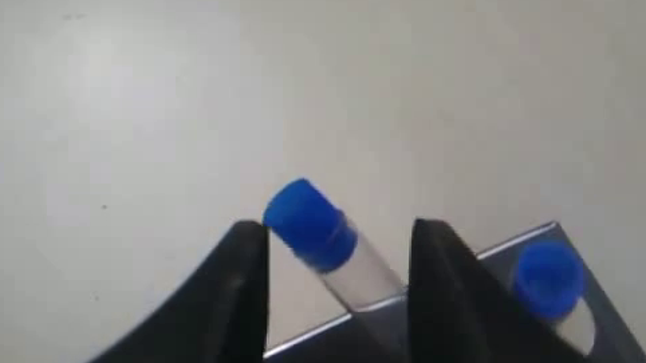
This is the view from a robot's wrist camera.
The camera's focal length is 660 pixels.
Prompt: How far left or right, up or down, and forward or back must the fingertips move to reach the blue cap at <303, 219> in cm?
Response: left: 0.6, then up: 1.4, then back: 0.7

